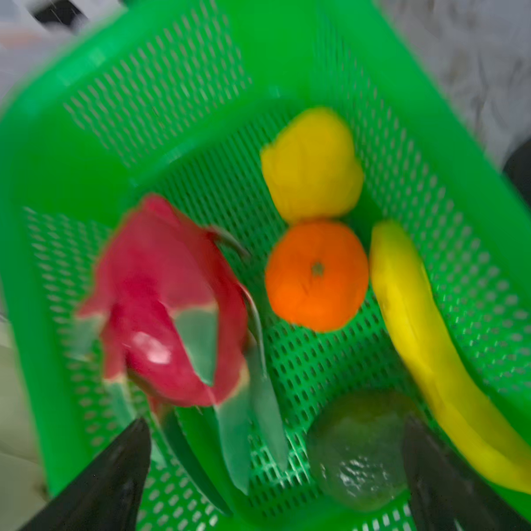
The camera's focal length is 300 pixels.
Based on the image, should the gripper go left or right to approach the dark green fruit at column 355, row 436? Right
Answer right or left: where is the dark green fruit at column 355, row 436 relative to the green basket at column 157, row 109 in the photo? Right
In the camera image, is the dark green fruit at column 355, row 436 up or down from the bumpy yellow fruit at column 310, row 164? Down
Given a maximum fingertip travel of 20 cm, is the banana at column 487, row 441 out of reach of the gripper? No
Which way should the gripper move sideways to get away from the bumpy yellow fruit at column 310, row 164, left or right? Left
